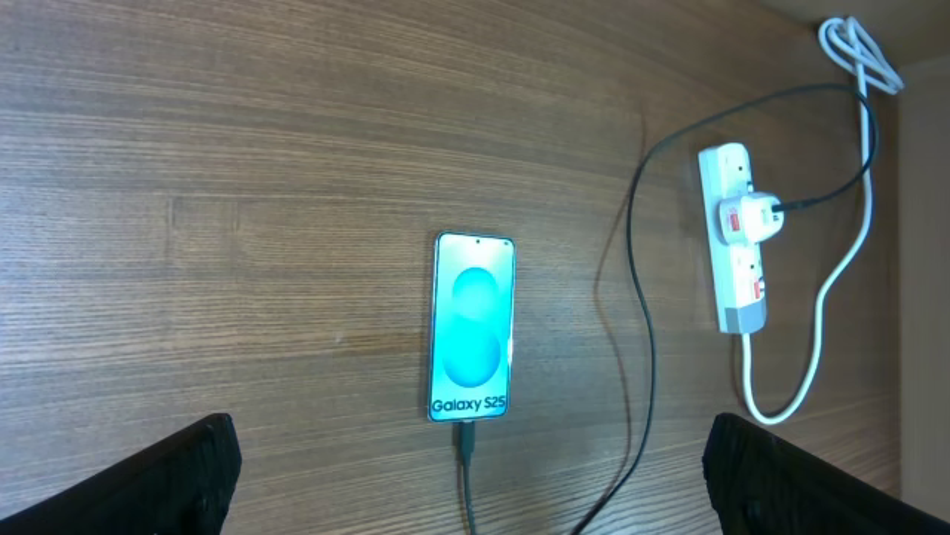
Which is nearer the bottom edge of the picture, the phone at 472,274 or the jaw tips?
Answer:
The jaw tips are closer to the bottom edge than the phone at 472,274.
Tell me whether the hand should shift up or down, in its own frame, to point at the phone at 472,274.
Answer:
It's down in the gripper's frame.
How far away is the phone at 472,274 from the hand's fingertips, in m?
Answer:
Around 0.29 metres, I'd say.
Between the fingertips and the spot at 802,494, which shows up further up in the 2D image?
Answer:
In the 2D image, the fingertips appear further up.
